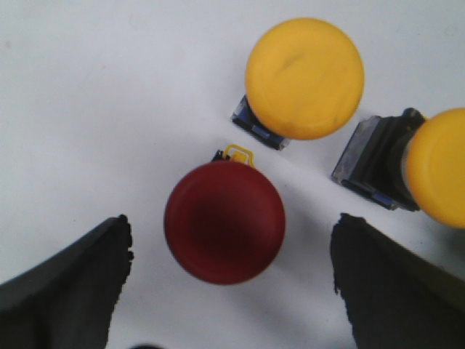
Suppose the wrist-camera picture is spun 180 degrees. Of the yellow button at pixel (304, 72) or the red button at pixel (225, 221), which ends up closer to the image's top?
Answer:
The red button
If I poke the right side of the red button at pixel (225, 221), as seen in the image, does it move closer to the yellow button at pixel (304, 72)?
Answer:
No
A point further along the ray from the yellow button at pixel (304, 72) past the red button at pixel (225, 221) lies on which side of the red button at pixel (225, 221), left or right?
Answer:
Left
